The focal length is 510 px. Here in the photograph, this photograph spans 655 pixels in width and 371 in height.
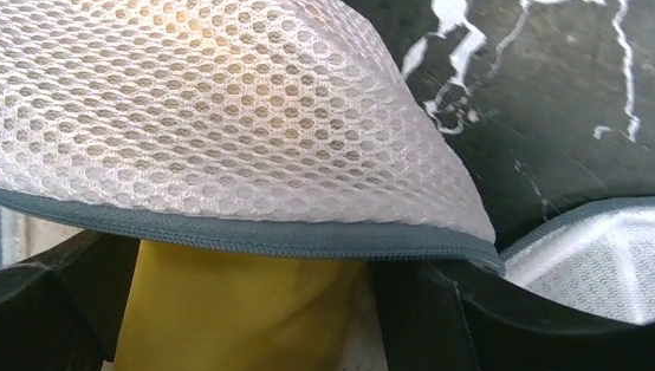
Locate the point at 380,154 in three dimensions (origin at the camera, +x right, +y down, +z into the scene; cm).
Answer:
(1.1, -0.7, 10.7)

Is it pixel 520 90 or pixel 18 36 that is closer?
pixel 18 36

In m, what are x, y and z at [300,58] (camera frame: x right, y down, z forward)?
(-0.006, -0.026, 0.105)

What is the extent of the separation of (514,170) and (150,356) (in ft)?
0.399

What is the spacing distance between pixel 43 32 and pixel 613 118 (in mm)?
154

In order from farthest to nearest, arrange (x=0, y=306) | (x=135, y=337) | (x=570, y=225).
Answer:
(x=570, y=225), (x=135, y=337), (x=0, y=306)

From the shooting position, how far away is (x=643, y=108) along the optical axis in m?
0.153

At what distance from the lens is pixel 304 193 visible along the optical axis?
98 millimetres

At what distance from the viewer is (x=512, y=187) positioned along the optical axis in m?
0.167

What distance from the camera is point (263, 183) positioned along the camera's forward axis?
0.097m

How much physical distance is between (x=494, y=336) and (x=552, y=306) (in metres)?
0.017

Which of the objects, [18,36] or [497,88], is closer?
[18,36]

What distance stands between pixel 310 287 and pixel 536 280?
7.2 centimetres

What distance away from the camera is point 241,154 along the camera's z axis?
99 mm

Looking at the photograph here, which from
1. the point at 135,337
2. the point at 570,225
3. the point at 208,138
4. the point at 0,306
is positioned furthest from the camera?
the point at 570,225

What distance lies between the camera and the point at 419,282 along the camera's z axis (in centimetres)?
10.2

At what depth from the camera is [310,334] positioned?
5.29 inches

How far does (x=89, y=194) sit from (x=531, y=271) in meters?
0.128

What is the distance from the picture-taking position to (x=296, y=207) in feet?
0.317

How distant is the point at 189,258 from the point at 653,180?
132 mm

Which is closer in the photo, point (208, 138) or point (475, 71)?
point (208, 138)

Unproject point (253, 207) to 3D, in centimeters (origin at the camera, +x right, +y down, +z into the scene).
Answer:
(-1.4, 0.4, 9.5)

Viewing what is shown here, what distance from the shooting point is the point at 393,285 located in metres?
0.122
